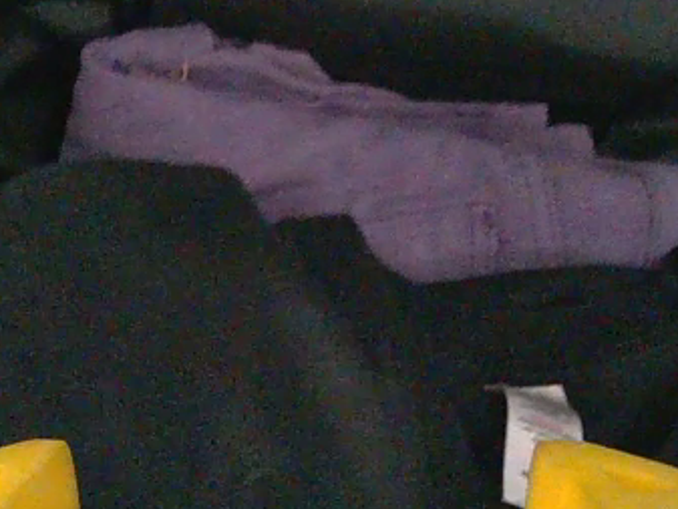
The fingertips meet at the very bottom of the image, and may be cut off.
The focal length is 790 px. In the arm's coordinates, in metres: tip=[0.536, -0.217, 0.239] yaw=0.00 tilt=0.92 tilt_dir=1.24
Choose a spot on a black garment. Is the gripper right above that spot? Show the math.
Black garment: pixel (188, 383)
Spot straight below the gripper: (107, 504)
Gap right in the image ≈ 0.018 m
Gap up in the image ≈ 0.030 m
Image right, in the arm's axes = (cos(yaw), sin(yaw)) = (cos(0.00), sin(0.00)) = (1.000, 0.000)
Image up, in the arm's axes = (-sin(yaw), cos(yaw)) = (0.000, 1.000)
Move = gap right × image right + gap up × image up = 0.018 × (1.000, 0.000) + 0.030 × (0.000, 1.000) = (0.018, 0.030) m
Target = tip + move = (0.536, -0.217) + (0.018, 0.030) = (0.554, -0.187) m
Distance to move = √(0.018² + 0.030²) = 0.035 m
Lined up (within 0.02 m)? 0.035 ≥ 0.02, so no
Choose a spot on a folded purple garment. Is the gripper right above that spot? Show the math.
Folded purple garment: pixel (427, 184)
Spot straight below the gripper: (107, 504)
Gap right in the image ≈ 0.115 m
Gap up in the image ≈ 0.114 m
Image right, in the arm's axes = (cos(yaw), sin(yaw)) = (cos(0.00), sin(0.00)) = (1.000, 0.000)
Image up, in the arm's axes = (-sin(yaw), cos(yaw)) = (0.000, 1.000)
Move = gap right × image right + gap up × image up = 0.115 × (1.000, 0.000) + 0.114 × (0.000, 1.000) = (0.115, 0.114) m
Target = tip + move = (0.536, -0.217) + (0.115, 0.114) = (0.651, -0.103) m
Distance to move = √(0.115² + 0.114²) = 0.162 m
Lined up (within 0.02 m)? 0.162 ≥ 0.02, so no
